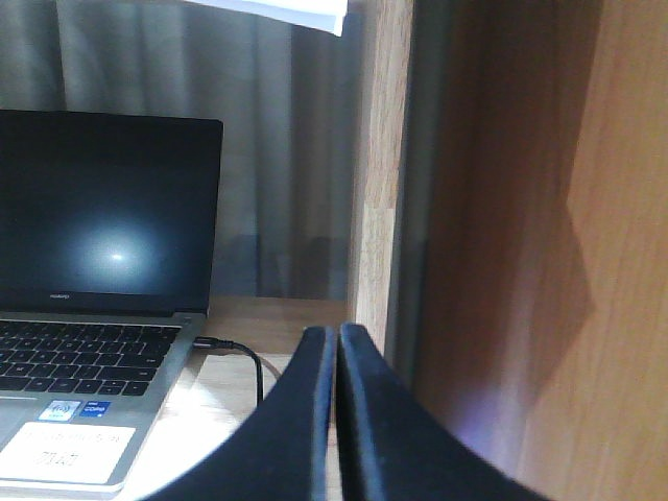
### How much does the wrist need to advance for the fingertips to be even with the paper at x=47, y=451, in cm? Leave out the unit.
17.5

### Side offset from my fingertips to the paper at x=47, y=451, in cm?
19.2 left

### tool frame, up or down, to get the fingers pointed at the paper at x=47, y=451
down

